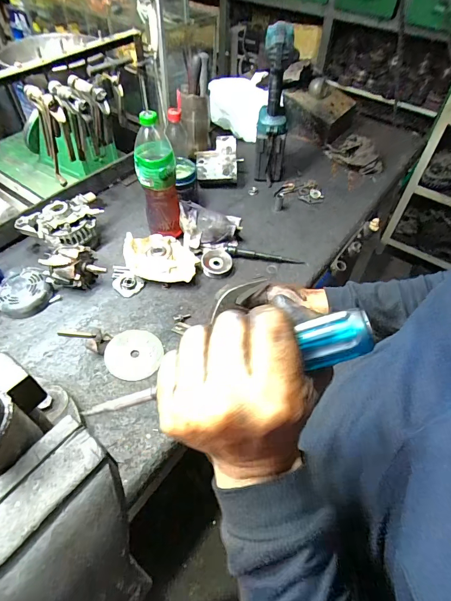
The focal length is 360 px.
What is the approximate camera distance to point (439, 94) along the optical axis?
65.11 inches

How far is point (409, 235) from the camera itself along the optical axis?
1.729 metres

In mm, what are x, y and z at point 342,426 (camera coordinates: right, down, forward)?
(101, 109, 308)

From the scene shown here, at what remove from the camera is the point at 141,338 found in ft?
2.175

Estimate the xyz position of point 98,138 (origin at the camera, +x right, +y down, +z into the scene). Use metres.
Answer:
(-0.254, -0.324, 0.715)

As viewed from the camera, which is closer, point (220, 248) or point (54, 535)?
point (54, 535)

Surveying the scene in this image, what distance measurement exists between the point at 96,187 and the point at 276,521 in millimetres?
866

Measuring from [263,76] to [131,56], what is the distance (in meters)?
0.403

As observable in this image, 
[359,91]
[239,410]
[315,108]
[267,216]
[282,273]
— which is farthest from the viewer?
[359,91]

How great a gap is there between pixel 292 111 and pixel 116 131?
0.529 meters

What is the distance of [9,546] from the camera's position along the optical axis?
0.244m

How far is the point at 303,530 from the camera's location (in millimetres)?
222

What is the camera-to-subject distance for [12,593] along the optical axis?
238mm

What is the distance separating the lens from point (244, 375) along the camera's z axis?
0.630 ft

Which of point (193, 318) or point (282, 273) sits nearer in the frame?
point (193, 318)

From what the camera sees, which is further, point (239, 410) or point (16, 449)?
point (16, 449)

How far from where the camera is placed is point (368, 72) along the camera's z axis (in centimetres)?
173.3

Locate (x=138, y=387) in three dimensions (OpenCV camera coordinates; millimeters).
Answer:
(-149, 148, 609)

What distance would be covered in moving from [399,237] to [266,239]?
1216 mm

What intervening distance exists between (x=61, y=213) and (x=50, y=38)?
0.408 meters

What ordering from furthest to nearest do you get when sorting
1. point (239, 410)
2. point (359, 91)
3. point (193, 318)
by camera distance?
point (359, 91), point (193, 318), point (239, 410)

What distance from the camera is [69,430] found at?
0.958ft

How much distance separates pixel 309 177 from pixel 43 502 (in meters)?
0.939
